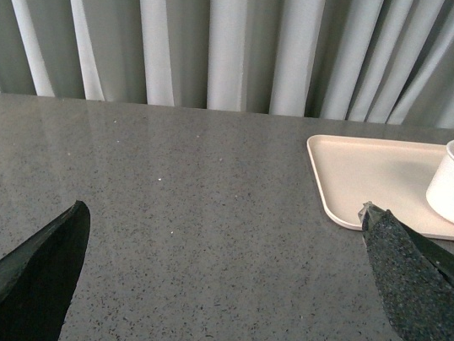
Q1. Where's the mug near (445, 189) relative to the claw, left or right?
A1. right

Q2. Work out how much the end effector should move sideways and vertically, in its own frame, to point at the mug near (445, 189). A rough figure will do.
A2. 30 cm right and 18 cm down

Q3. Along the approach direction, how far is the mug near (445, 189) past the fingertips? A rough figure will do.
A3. 25 cm

